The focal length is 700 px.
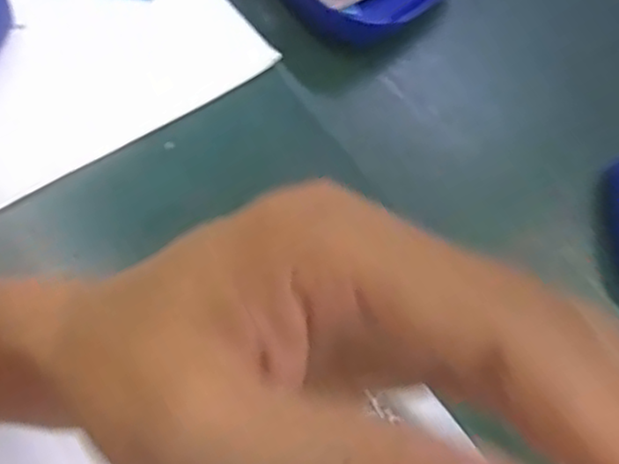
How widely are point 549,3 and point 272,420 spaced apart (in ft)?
2.745

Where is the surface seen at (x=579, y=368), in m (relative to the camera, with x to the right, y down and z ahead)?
(0.043, 0.023, 0.136)

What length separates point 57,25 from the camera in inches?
23.33

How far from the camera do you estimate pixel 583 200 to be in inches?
26.46

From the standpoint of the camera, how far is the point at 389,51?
707 mm

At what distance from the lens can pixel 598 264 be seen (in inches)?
25.28

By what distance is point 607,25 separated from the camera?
0.870 m

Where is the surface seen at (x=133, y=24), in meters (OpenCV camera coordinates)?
(-0.160, -0.189, 0.608)

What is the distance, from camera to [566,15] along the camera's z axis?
87.9 centimetres

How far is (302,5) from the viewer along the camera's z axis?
2.172 feet

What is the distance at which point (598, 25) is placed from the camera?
2.864 feet

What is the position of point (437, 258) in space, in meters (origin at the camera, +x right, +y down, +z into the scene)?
(0.023, 0.005, 0.148)

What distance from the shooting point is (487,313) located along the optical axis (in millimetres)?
141
